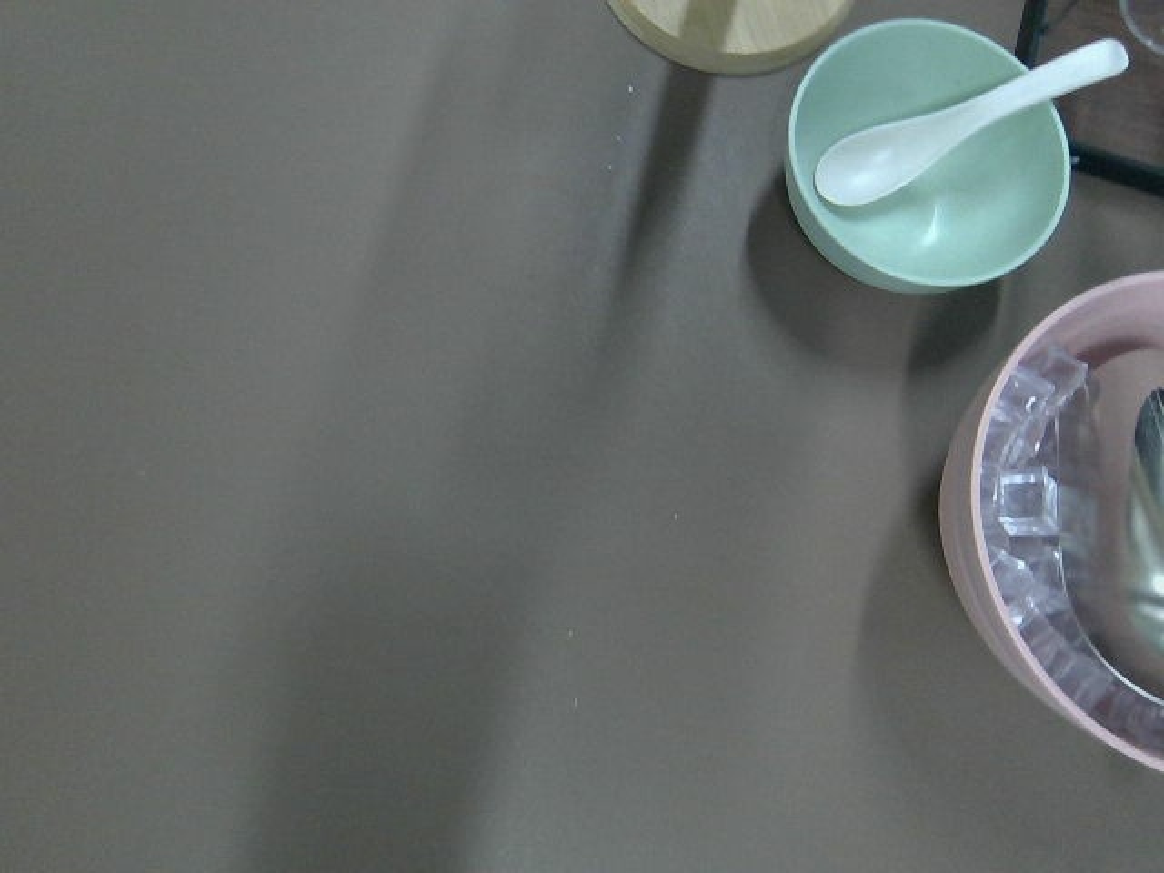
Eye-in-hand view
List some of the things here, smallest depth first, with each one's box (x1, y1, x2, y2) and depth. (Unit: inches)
pink round container: [940, 271, 1164, 771]; 13.4 in
clear plastic ice cube: [1028, 346, 1088, 411]; 13.6 in
clear plastic ice cube: [991, 551, 1035, 604]; 13.8 in
clear plastic ice cube: [997, 466, 1059, 537]; 14.0 in
white spoon: [815, 38, 1128, 206]; 16.5 in
mint green bowl: [786, 18, 1071, 293]; 16.6 in

